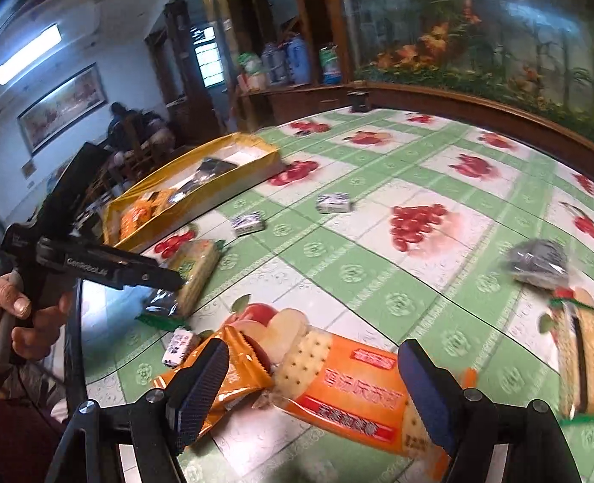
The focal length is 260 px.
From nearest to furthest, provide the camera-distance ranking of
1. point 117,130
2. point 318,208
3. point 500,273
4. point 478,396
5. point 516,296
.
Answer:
point 478,396, point 516,296, point 500,273, point 318,208, point 117,130

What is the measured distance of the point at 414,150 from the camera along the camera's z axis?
39.2 centimetres

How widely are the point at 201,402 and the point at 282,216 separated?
0.800ft

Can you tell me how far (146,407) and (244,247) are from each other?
0.219 metres

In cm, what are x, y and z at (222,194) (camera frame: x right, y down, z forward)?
(-10.5, -6.7, 35.8)

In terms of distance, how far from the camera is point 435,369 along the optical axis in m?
0.077

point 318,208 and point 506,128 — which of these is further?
point 506,128

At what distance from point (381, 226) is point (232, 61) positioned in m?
2.395

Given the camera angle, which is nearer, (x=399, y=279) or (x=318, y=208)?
(x=399, y=279)

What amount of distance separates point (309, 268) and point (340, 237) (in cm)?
4.8

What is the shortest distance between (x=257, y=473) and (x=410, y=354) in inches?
4.57

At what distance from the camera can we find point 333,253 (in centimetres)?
23.9

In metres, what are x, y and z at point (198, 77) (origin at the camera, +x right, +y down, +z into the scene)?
(-1.453, -2.446, 3.128)

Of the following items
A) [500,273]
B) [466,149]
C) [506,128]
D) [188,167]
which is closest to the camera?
[500,273]

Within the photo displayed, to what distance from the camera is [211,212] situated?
1.163ft

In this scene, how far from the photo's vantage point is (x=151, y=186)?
0.449 meters

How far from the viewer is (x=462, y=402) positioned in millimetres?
58

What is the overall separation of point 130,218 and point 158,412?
36.5cm

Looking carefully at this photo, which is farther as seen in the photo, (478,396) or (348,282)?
(348,282)

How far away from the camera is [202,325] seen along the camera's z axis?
0.206m

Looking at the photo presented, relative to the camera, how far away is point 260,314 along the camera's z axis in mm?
202

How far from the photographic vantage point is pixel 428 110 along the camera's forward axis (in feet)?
3.536

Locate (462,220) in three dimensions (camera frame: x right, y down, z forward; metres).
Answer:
(0.175, -0.027, 0.241)
